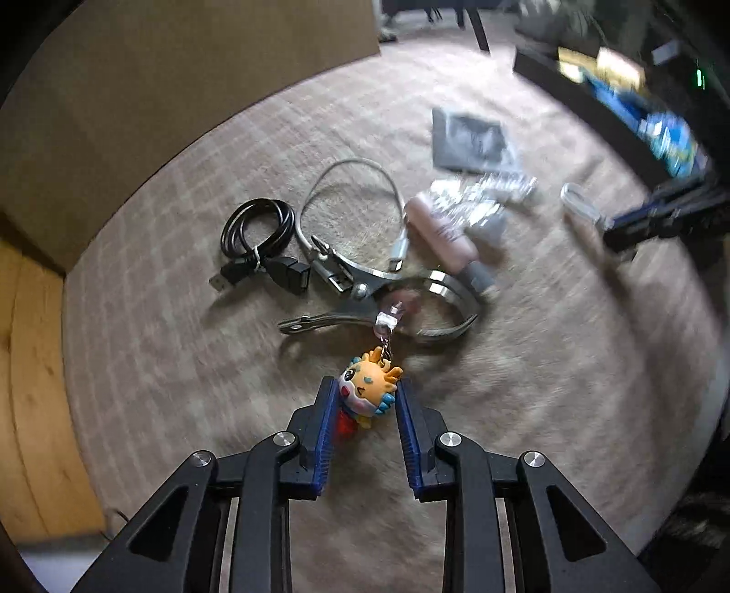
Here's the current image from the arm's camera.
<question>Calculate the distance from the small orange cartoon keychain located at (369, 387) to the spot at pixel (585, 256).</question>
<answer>~18.4 centimetres.</answer>
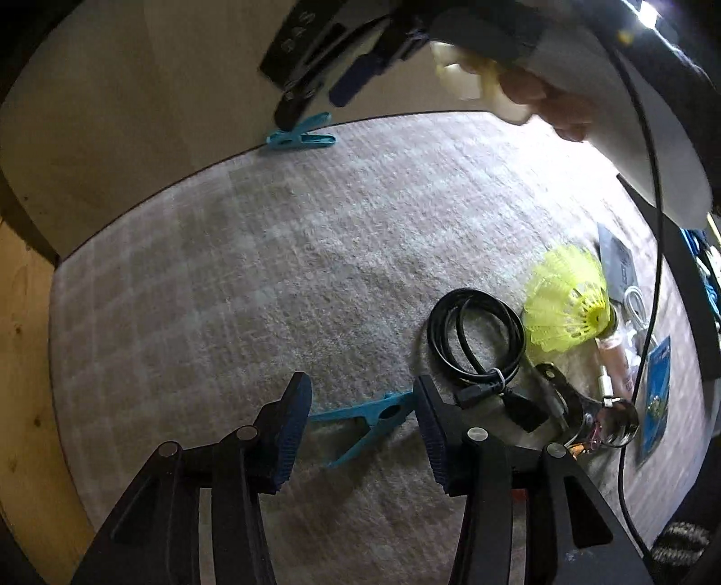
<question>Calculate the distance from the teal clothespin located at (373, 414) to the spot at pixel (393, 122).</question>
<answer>~24.3 centimetres.</answer>
